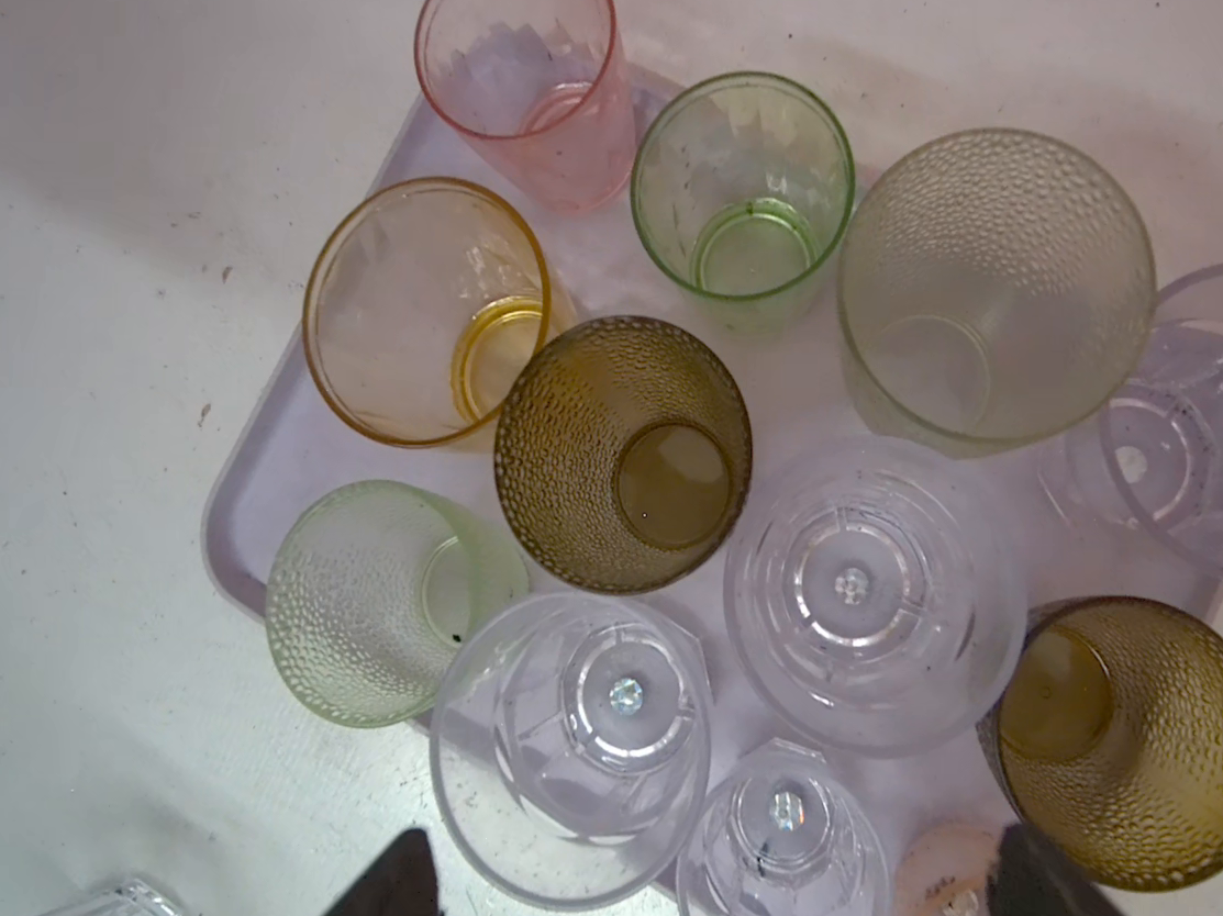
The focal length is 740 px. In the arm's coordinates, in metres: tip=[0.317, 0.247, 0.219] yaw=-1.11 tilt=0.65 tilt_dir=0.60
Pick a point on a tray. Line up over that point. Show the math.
Tray: pixel (297, 456)
Spot straight below the gripper: (771, 683)
Offset right in the image ≈ -0.215 m
Offset up in the image ≈ 0.089 m
Image right, in the arm's axes = (cos(yaw), sin(yaw)) = (cos(-1.11), sin(-1.11)) = (0.445, -0.896)
Image up, in the arm's axes = (-sin(yaw), cos(yaw)) = (0.896, 0.445)
Move = offset right × image right + offset up × image up = -0.215 × (0.445, -0.896) + 0.089 × (0.896, 0.445) = (-0.016, 0.232) m
Goal = tip + move = (0.317, 0.247) + (-0.016, 0.232) = (0.301, 0.479) m
Length of the move = √((-0.016)² + 0.232²) = 0.233 m
Lined up to begin with (within 0.02 m)? 0.233 ≥ 0.02, so no
